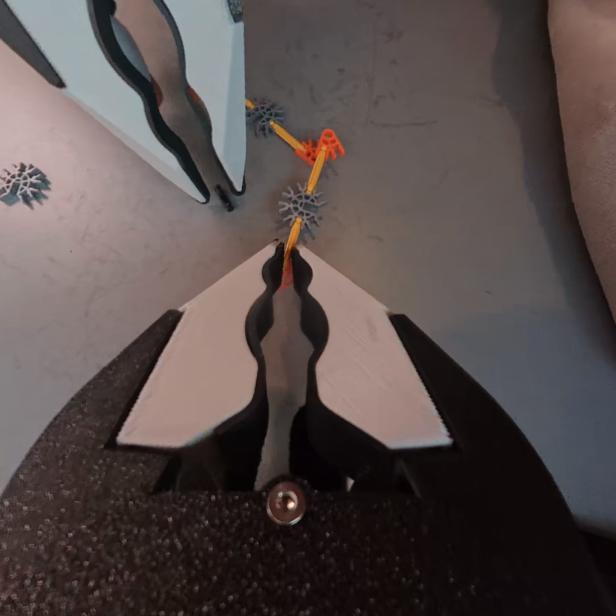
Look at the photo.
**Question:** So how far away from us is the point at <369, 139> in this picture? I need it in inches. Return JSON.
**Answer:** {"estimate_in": 6.9}

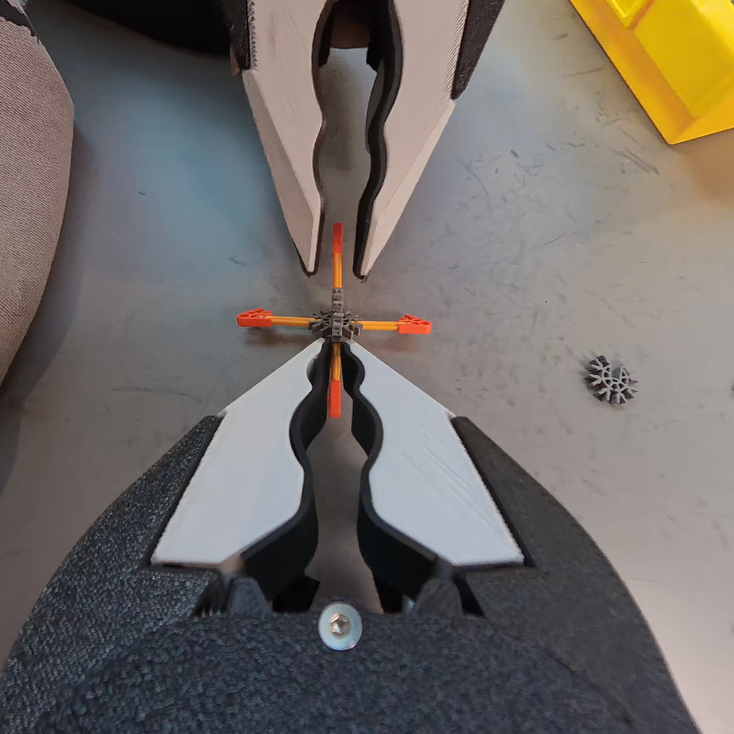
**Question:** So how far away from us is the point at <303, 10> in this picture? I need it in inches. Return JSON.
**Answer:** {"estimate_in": 4.4}

